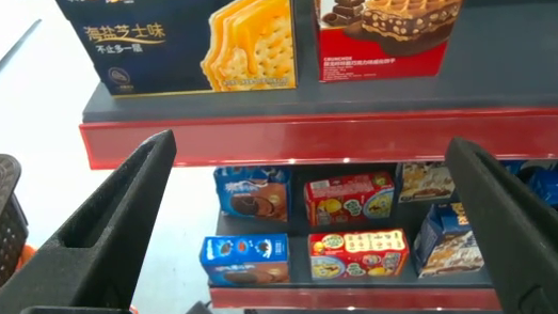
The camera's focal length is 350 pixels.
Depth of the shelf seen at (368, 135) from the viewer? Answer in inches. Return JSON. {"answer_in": 10.7}
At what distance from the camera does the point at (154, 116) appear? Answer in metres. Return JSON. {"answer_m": 0.286}
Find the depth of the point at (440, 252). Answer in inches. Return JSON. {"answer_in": 19.5}
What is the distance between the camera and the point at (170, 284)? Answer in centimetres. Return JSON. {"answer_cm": 106.3}
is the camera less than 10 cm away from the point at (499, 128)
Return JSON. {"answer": false}
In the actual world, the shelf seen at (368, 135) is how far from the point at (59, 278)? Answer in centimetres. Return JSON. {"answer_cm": 23.3}
